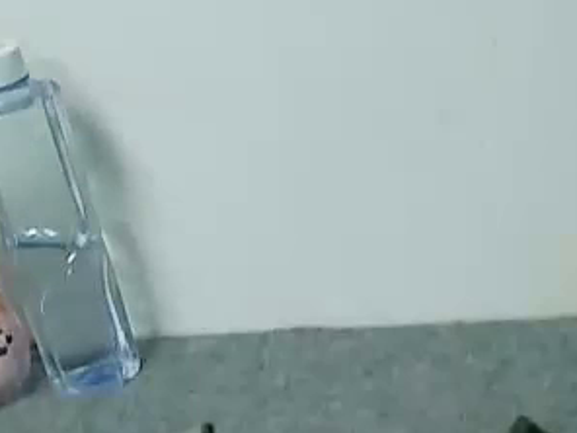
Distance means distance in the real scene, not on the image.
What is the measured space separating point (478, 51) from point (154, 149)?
8.12 inches

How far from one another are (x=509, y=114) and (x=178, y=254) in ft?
0.77

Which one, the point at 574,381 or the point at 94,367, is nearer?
the point at 574,381

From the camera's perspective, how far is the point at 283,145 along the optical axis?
55.3cm

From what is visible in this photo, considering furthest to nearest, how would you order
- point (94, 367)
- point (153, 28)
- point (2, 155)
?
point (94, 367) → point (153, 28) → point (2, 155)

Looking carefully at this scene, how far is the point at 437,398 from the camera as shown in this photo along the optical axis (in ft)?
1.72

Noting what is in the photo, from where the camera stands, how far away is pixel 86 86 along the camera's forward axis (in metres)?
0.55

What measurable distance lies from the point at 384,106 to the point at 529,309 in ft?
0.57

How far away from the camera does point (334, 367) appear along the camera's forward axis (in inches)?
22.13

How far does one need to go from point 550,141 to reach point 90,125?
28.4 centimetres

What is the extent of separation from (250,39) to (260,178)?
0.287 ft

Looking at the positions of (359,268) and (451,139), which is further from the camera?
(359,268)

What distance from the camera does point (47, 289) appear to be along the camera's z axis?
539 mm

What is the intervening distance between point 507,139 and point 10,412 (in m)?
0.36

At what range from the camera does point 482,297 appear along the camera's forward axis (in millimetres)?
589

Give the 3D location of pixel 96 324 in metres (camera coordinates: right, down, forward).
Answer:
(-0.122, 0.069, 0.557)

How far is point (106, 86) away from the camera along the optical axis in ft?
1.80

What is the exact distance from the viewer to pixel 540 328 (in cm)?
57.3

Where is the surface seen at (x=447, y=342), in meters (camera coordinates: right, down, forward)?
(0.105, 0.083, 0.573)

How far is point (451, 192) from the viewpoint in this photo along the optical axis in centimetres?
55.7

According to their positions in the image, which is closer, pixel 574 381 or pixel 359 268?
pixel 574 381

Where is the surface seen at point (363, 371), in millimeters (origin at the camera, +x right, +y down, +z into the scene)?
(48, 99, 556)

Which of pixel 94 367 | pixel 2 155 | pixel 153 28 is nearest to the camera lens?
pixel 2 155
